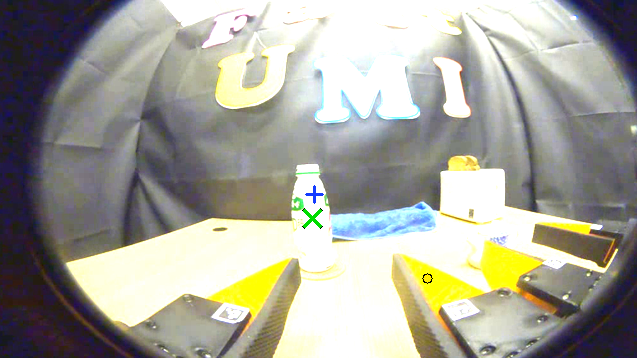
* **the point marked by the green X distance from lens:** 33.1 cm.
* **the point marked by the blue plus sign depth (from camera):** 33.6 cm.
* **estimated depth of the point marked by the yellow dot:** 9.8 cm.
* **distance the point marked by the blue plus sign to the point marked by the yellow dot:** 25.3 cm.
